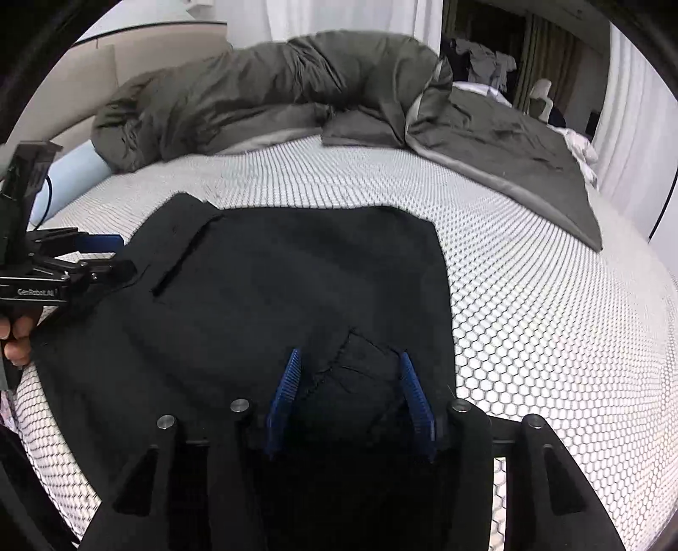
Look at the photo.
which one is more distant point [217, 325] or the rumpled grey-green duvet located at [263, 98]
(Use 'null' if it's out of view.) The rumpled grey-green duvet located at [263, 98]
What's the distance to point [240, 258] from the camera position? 16.9 cm
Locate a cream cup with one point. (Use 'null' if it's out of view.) null
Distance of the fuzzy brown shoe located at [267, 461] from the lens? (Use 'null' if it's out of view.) null
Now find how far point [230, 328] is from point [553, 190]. 61.7 cm
